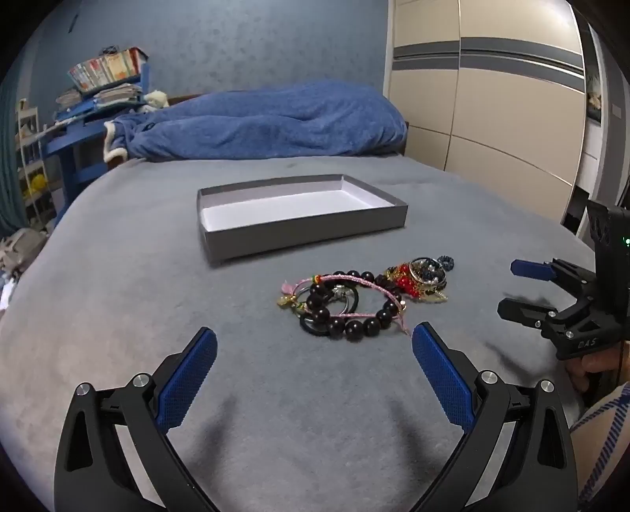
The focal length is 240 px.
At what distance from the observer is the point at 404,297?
221mm

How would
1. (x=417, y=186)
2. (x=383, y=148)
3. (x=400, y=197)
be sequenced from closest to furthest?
(x=400, y=197) → (x=417, y=186) → (x=383, y=148)

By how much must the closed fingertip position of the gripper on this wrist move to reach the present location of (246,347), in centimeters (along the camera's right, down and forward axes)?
(-5.0, 2.9, 3.4)

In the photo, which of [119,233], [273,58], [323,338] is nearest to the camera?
[323,338]

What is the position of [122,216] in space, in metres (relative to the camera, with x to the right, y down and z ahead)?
(-0.364, -0.081, 0.345)

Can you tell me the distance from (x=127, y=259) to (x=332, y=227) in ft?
0.881

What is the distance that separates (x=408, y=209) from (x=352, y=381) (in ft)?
1.230

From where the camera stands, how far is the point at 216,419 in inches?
4.48

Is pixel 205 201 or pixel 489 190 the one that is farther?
pixel 489 190

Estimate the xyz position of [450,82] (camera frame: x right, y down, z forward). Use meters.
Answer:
(0.898, -1.179, 1.099)

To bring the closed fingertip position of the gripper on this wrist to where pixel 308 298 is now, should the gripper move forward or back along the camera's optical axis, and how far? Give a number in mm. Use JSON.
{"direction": "forward", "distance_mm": 69}

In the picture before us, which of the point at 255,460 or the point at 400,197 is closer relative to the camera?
the point at 255,460

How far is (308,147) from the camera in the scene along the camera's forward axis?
3.095 ft

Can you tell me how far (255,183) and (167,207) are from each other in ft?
0.580

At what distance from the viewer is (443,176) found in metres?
0.768

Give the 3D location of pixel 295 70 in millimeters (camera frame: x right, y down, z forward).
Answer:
(-145, -1413, 1399)

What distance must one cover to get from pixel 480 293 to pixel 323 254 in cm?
19.2

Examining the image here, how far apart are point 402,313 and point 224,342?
14.7 cm

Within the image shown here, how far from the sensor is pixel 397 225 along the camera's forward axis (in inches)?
13.77

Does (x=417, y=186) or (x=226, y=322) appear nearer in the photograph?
(x=226, y=322)

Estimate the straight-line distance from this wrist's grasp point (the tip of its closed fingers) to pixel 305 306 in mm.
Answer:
70

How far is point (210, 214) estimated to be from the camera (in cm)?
35.3

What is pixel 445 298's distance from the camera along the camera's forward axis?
216 millimetres

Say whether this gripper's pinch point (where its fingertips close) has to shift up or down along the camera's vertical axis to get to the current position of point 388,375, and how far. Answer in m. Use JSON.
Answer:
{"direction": "down", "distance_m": 0.045}

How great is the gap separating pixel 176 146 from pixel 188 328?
0.910 meters

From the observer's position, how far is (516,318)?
0.136 m

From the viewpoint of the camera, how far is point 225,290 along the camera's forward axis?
8.52 inches
